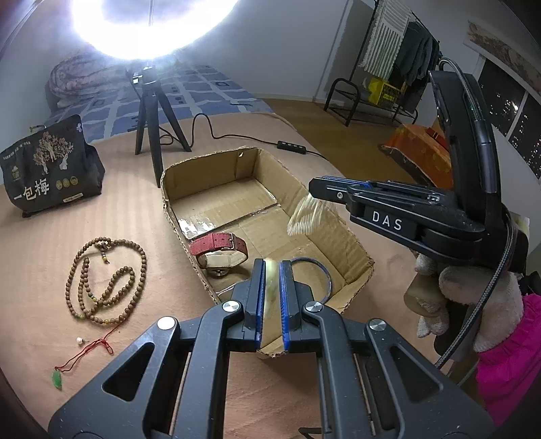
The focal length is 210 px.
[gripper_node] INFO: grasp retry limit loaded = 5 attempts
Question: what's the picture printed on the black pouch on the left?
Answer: a pale tree design

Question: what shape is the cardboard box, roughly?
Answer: It's rectangular.

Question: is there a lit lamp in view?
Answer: Yes, there's a bright light on at the top of the photo.

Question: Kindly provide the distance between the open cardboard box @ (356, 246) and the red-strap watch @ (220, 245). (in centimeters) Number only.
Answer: 15.8

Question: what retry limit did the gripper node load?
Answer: 5 attempts

